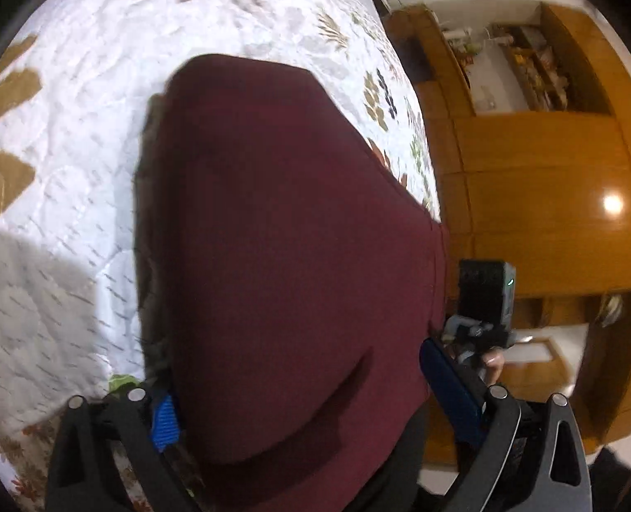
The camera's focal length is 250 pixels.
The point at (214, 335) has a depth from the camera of 78 mm.
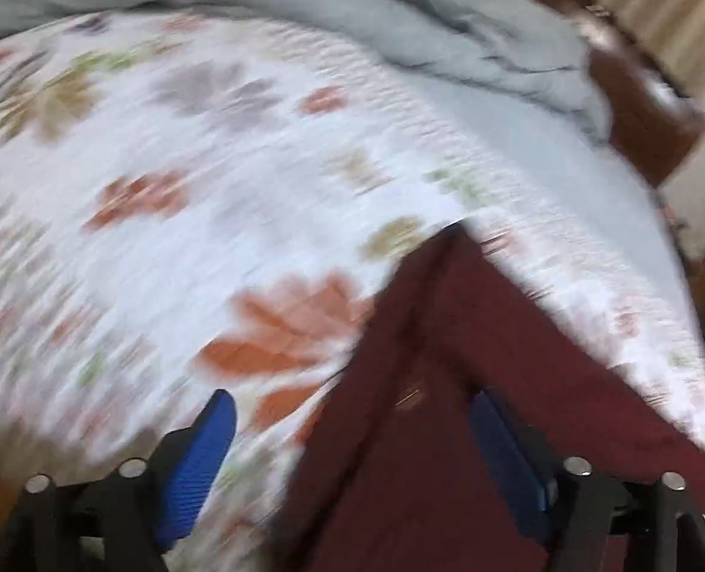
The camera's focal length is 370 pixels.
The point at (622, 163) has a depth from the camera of 1370 mm.
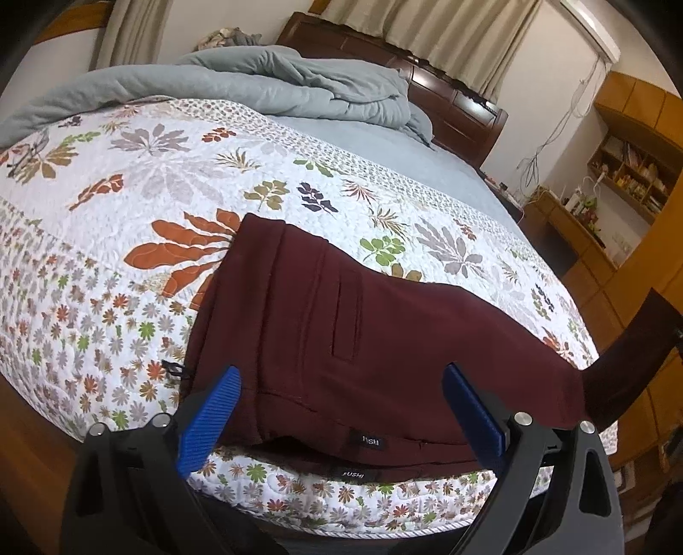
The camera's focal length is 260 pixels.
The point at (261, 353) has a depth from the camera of 144 mm.
